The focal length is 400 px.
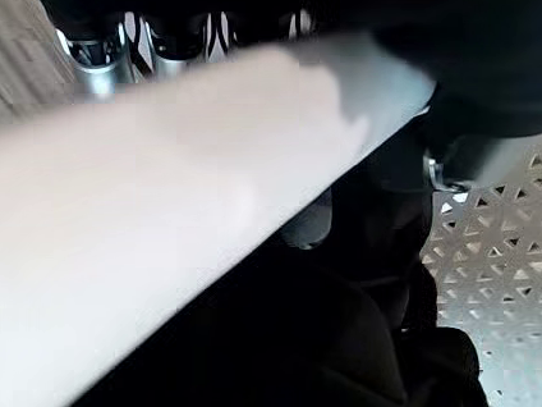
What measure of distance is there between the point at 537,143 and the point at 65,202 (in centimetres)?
18.9

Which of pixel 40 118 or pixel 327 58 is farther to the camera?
pixel 327 58

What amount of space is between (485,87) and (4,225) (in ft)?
0.302

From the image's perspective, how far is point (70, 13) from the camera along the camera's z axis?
0.082 meters

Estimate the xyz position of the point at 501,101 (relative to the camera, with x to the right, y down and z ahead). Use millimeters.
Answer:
(50, -22, 96)

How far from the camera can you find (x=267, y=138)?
0.218 feet

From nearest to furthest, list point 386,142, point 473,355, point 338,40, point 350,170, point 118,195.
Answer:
point 118,195
point 338,40
point 386,142
point 350,170
point 473,355

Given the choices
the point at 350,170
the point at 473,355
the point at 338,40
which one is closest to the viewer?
the point at 338,40

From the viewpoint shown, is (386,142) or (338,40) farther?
(386,142)

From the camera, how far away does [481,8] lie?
74mm

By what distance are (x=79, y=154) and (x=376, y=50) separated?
0.190ft

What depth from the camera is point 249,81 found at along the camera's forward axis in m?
0.067

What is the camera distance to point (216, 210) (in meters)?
0.062

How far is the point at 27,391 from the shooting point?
0.150 ft

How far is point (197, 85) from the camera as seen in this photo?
0.064 metres

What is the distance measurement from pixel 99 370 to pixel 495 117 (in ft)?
0.292

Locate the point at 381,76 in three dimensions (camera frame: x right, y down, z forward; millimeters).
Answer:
(21, -24, 82)

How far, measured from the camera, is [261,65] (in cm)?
6.9

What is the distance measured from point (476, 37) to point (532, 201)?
0.481ft

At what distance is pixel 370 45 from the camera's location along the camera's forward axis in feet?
0.260

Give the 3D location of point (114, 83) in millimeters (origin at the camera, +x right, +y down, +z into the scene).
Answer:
(-37, -28, 91)

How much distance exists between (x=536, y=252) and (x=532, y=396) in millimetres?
86

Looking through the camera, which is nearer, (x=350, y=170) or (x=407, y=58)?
(x=407, y=58)
